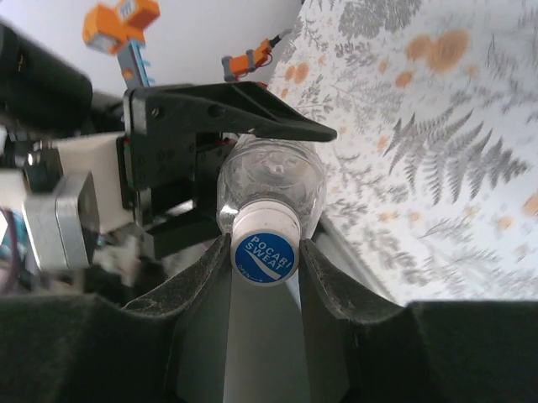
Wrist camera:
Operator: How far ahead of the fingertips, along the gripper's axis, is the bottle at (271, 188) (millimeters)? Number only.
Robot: 35
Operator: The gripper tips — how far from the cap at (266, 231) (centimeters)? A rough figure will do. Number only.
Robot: 2
